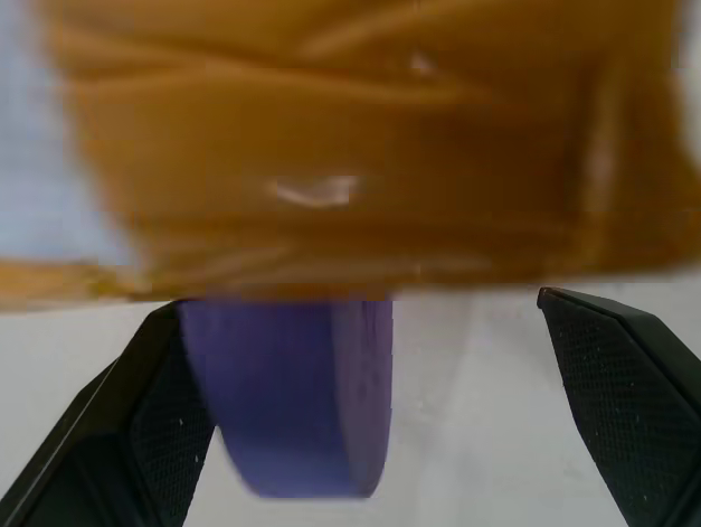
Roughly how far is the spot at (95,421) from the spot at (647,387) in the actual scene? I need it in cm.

8.1

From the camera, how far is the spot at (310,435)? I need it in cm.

6.6

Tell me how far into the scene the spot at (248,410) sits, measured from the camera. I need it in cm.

6.7

